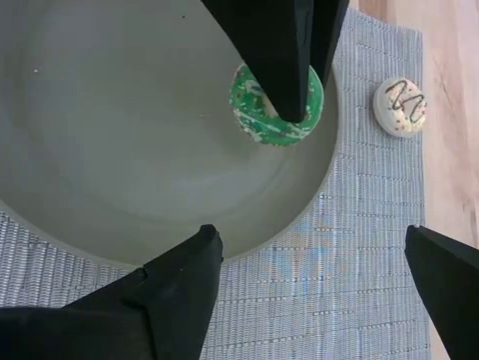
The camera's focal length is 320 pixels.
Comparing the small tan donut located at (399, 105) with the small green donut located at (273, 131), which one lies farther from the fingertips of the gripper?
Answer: the small tan donut
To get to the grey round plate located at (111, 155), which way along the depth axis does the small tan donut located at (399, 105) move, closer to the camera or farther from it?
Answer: closer
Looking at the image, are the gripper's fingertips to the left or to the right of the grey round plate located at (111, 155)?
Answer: right
